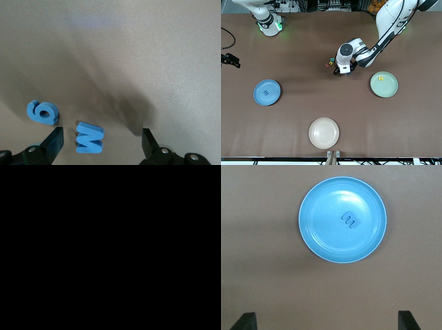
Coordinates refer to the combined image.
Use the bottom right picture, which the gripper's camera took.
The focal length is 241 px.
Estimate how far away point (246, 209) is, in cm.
56.7
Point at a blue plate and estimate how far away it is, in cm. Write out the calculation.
Pixel: (324, 233)
Opposite edges: (298, 220), (387, 220)
Size in pixels = 387 - 298 = 89 px
True size ≈ 19.9 cm
Depth = focal length * true size / size in pixels = 241 * 19.9 / 89 = 53.9 cm
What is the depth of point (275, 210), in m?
0.565
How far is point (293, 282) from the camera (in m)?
0.591
